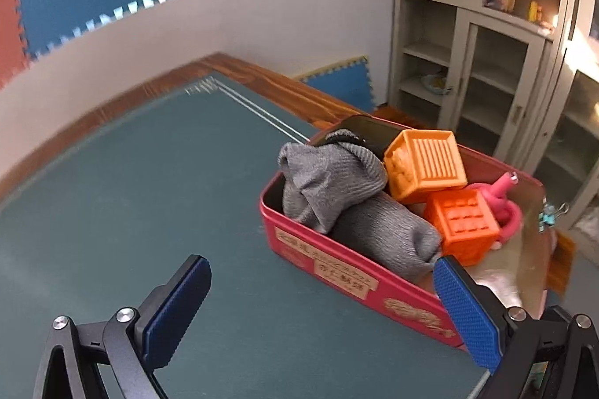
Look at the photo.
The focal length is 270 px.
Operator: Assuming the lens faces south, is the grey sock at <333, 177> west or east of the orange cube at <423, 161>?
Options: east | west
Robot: east
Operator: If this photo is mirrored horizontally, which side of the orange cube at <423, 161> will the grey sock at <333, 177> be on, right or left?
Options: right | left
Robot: right
